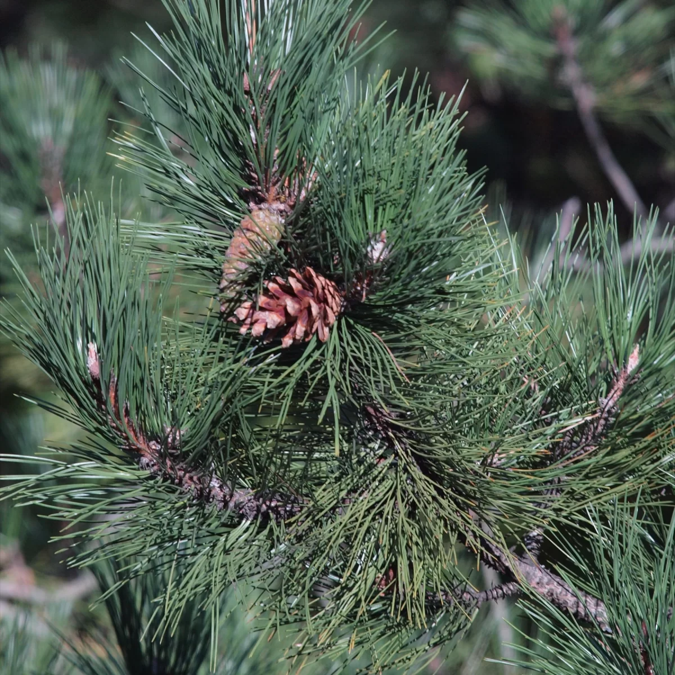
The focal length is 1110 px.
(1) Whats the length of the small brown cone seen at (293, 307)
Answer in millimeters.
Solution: Best guess, 60 mm.
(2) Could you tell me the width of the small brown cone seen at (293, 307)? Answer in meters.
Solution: Around 0.037 m, I'd say.
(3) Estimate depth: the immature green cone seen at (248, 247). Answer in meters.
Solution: 0.576 m from the camera.
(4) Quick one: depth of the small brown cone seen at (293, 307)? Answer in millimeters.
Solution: It's 571 mm away.
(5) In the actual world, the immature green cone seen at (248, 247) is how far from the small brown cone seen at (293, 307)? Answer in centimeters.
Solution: Approximately 3.9 cm.
